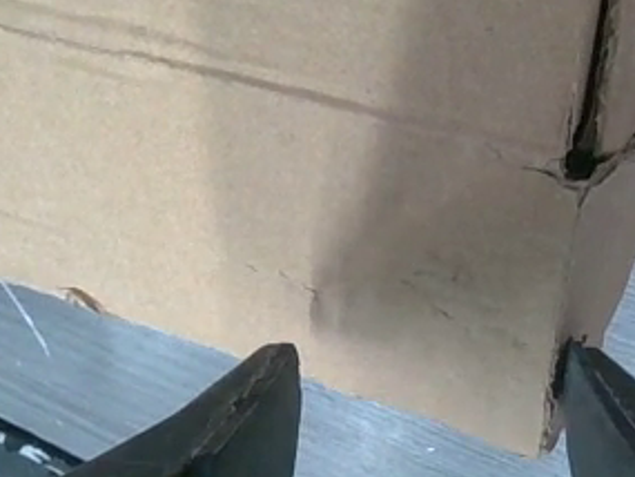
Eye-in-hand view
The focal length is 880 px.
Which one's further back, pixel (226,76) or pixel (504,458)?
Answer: pixel (504,458)
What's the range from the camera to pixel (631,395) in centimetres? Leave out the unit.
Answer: 10.8
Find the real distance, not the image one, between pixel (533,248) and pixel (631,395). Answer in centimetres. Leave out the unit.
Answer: 2.6
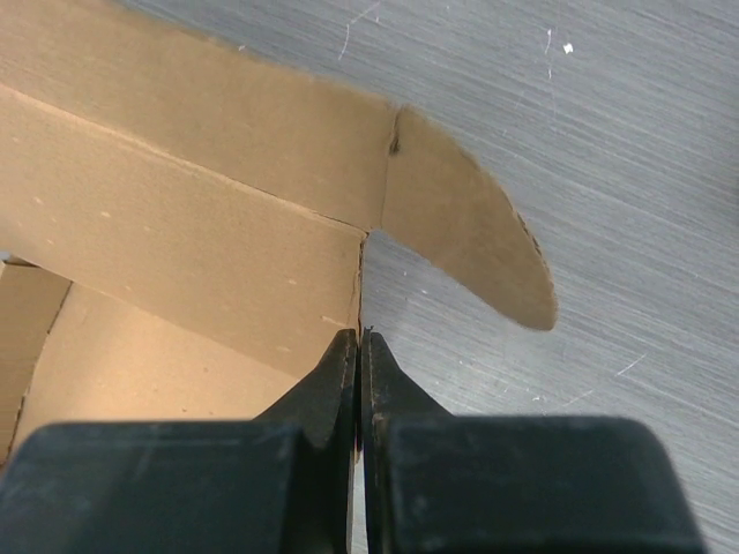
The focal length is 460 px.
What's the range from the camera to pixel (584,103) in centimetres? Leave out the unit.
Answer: 35.9
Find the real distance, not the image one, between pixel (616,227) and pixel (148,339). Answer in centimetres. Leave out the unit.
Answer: 38.7
